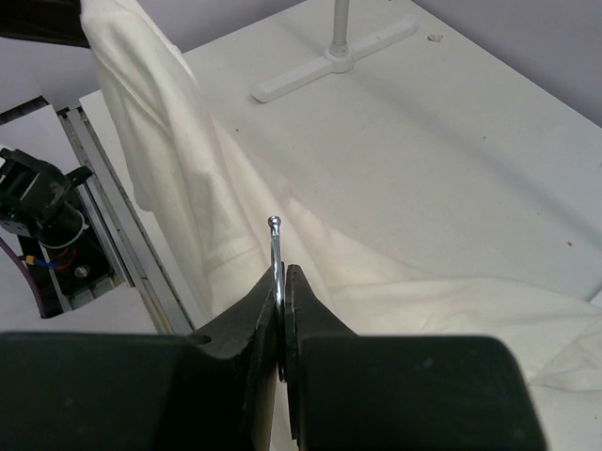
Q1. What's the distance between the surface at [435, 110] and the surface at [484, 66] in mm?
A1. 157 mm

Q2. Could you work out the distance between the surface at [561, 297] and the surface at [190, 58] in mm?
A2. 740 mm

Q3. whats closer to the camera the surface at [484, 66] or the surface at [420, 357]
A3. the surface at [420, 357]

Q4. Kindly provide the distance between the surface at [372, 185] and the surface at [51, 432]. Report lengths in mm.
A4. 557 mm

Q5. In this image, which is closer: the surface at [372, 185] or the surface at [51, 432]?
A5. the surface at [51, 432]

